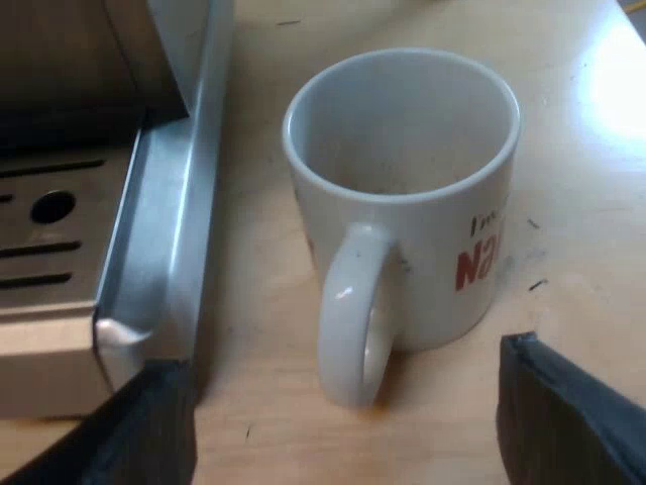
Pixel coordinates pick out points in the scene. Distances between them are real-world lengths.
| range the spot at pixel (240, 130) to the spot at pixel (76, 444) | 0.302 meters |
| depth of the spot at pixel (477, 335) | 0.262 meters |
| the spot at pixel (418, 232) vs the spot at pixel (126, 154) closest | The spot at pixel (418, 232) |
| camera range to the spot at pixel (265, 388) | 0.257 meters |
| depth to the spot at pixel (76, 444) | 0.080 meters |
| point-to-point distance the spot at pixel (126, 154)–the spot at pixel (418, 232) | 0.146 meters |
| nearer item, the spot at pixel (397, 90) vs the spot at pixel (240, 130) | The spot at pixel (397, 90) |
